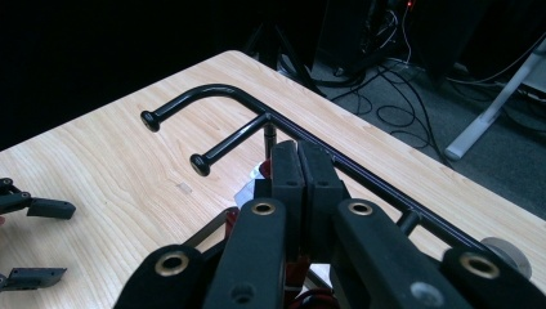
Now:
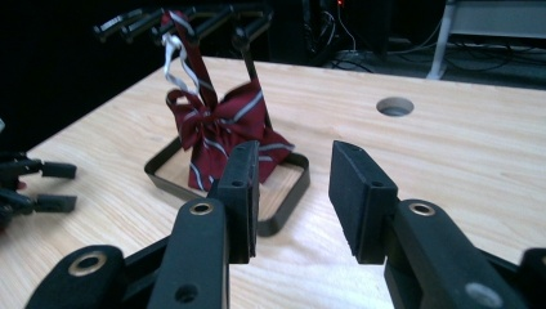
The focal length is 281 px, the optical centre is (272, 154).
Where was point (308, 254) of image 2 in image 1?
out of view
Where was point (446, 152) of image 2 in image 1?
out of view
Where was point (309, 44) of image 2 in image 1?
[362, 42]
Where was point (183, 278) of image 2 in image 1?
on the gripper
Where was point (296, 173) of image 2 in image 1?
out of view
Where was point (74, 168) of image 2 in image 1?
[72, 208]
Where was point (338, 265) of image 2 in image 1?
out of view
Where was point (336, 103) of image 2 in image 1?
hidden
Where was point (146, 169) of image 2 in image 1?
hidden
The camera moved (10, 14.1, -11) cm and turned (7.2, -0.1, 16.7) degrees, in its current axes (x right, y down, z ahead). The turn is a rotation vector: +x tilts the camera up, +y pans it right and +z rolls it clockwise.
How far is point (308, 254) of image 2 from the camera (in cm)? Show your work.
In image 1: out of view, so can't triangulate
Depth ≈ 26.0 cm
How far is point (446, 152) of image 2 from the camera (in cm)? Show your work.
In image 1: out of view, so can't triangulate
Depth ≈ 31.6 cm
